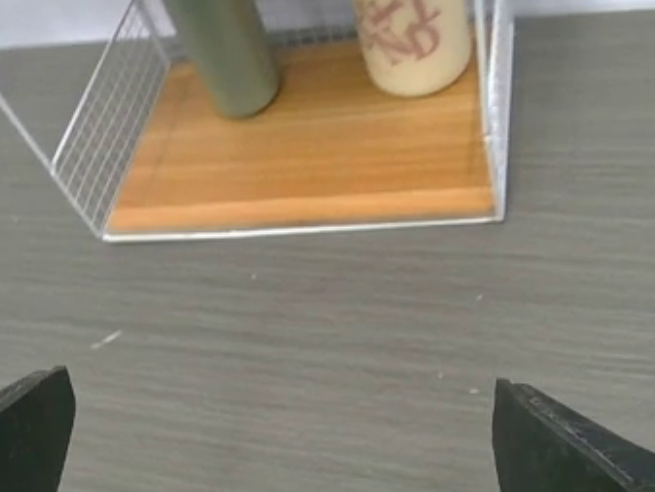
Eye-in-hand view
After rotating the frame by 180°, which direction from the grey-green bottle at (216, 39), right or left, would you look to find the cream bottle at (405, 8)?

Left.

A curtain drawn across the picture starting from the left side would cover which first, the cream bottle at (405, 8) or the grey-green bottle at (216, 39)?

The grey-green bottle.

